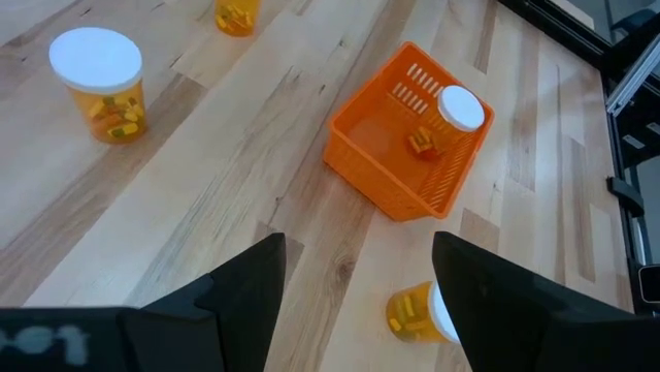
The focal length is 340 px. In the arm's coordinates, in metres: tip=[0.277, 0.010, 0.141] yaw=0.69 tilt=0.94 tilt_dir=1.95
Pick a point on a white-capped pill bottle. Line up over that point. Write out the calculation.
White-capped pill bottle: pixel (460, 110)
Going straight down, the gripper lands at: (265, 319)
Gap right in the image ≈ 0.137 m
Gap up in the image ≈ 0.169 m
Image right, in the arm's axes = (cos(yaw), sin(yaw)) = (cos(0.69), sin(0.69)) = (0.771, 0.637)
Image up, in the arm's axes = (-sin(yaw), cos(yaw)) = (-0.637, 0.771)
Move = gap right * image right + gap up * image up = 0.137 * (0.771, 0.637) + 0.169 * (-0.637, 0.771) = (-0.002, 0.218) m
New position = tip + move = (0.277, 0.010) + (-0.002, 0.218) = (0.275, 0.228) m
Distance to move = sqrt((-0.002)^2 + 0.218^2) = 0.218 m
Lined up before the move (within 0.02 m)? 0.218 >= 0.02, so no
